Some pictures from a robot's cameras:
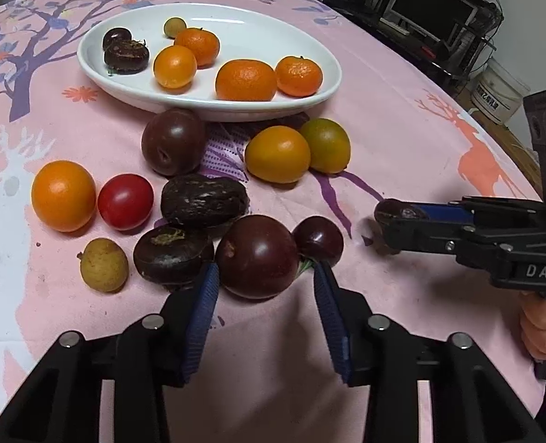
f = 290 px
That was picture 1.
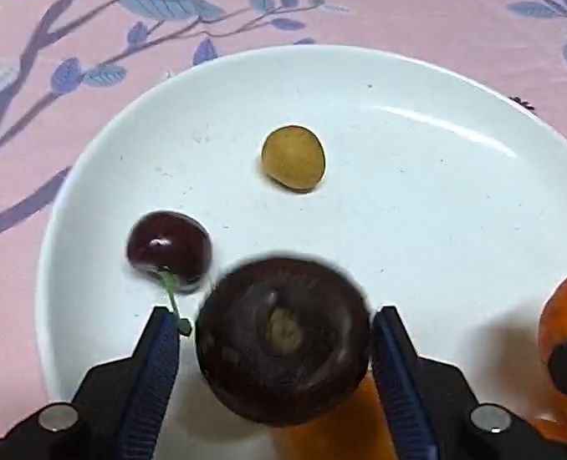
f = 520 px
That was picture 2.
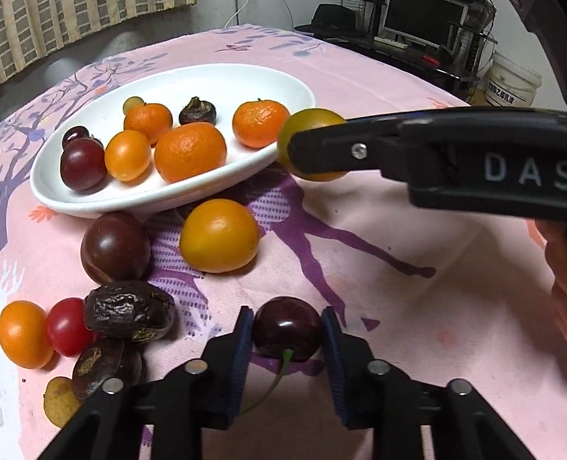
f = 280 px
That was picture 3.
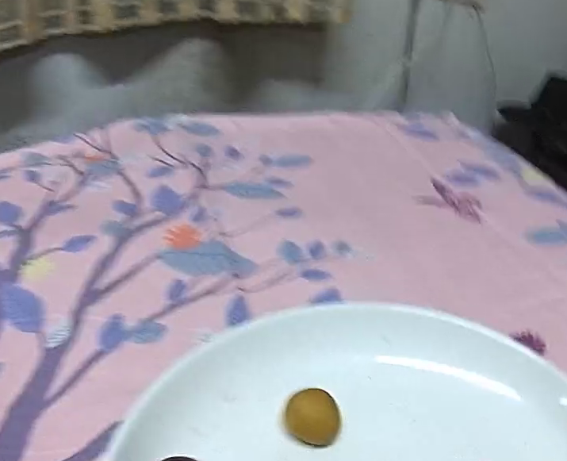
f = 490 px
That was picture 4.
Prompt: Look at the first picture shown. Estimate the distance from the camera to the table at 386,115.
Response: 27.9 centimetres

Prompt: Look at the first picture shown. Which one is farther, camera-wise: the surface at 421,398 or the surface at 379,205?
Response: the surface at 379,205

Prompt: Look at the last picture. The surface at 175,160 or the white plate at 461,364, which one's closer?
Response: the white plate at 461,364

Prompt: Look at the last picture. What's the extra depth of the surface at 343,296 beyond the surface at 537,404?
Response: 9.2 centimetres

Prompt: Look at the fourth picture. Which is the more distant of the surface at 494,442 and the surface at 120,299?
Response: the surface at 120,299

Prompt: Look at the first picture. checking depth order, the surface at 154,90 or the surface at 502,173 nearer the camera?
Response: the surface at 154,90

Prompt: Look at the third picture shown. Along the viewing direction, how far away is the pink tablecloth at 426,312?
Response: 12.6 centimetres

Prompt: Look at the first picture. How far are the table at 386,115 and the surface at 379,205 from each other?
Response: 16.3 centimetres

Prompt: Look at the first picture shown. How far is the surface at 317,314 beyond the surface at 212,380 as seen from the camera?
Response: 3.1 centimetres

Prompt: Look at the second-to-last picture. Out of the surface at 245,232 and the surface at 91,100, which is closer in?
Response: the surface at 245,232

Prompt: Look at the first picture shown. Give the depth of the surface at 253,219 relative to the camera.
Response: 12.6 centimetres

